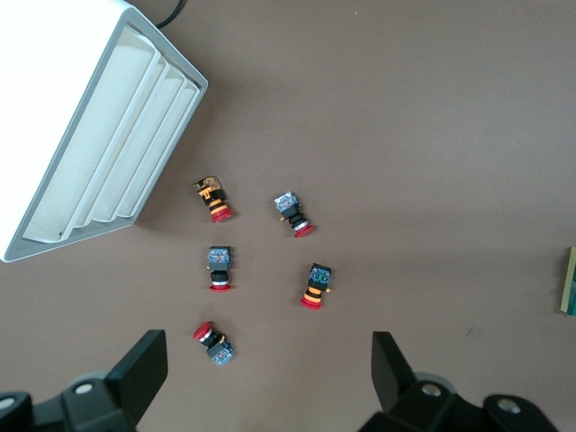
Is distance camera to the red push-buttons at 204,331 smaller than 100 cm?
yep
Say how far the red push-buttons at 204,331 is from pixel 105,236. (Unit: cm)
25.1 cm
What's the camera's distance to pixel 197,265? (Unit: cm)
63.9 cm
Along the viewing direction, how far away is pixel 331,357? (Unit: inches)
25.9 in
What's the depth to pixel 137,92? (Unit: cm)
40.1 cm
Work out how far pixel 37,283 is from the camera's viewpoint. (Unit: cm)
64.9 cm
